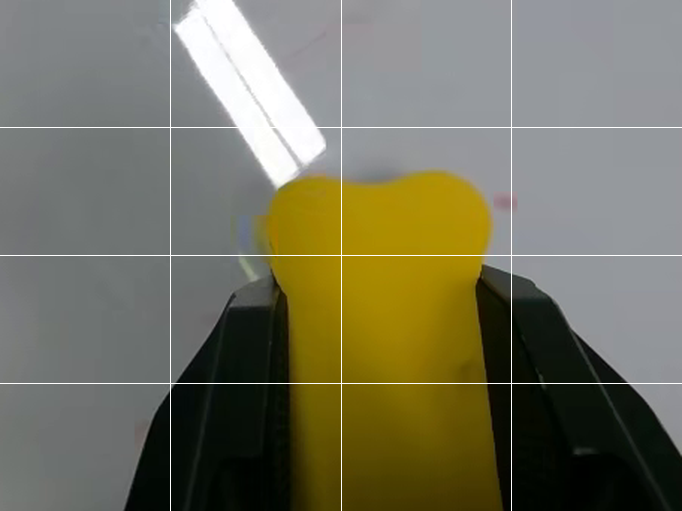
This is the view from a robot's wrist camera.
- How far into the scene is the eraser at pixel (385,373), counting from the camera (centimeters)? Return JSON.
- {"answer_cm": 8.4}
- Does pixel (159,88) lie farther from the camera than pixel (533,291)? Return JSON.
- {"answer": true}
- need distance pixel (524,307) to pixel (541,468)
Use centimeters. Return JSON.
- {"answer_cm": 2.2}
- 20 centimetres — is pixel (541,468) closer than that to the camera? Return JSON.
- {"answer": true}
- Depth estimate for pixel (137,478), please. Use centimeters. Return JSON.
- {"answer_cm": 6.1}
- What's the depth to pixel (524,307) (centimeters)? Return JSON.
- {"answer_cm": 8.1}
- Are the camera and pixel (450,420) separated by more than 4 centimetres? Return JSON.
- {"answer": true}
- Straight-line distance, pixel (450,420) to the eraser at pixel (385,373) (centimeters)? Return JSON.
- {"answer_cm": 1.1}
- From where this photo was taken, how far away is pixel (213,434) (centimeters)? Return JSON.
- {"answer_cm": 6.3}
